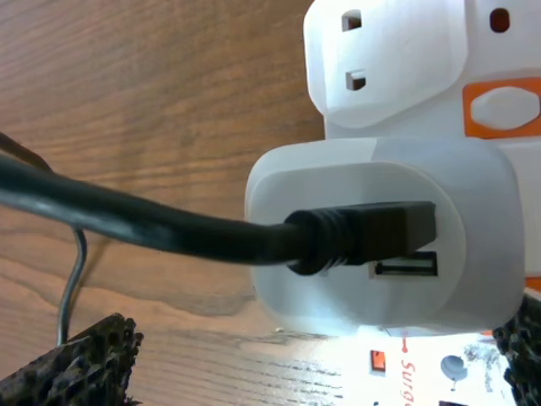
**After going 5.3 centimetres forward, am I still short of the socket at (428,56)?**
no

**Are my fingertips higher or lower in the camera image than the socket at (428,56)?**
lower

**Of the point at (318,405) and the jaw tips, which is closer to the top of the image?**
the jaw tips

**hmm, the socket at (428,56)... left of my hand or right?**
right

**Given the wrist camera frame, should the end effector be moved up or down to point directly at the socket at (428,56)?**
up

